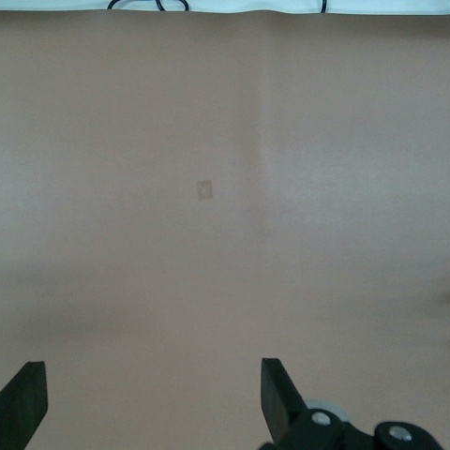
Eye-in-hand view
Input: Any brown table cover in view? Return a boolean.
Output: true
